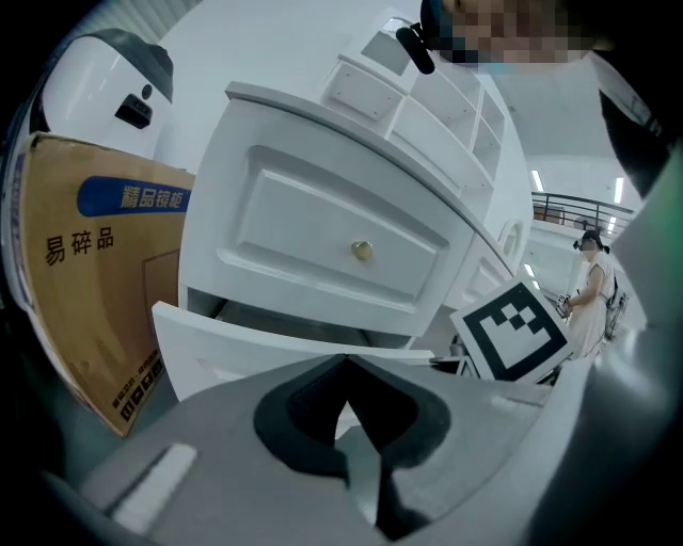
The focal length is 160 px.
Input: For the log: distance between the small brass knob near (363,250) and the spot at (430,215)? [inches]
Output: Around 4.5 inches.
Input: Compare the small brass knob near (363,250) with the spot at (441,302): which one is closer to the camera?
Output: The small brass knob near (363,250).
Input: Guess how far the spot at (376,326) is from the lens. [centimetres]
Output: Around 22.7 centimetres.
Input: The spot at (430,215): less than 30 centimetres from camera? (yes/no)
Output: Yes.
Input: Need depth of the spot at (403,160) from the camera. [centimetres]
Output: Around 15.4 centimetres.
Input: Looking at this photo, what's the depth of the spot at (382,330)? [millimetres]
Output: Around 233 millimetres.
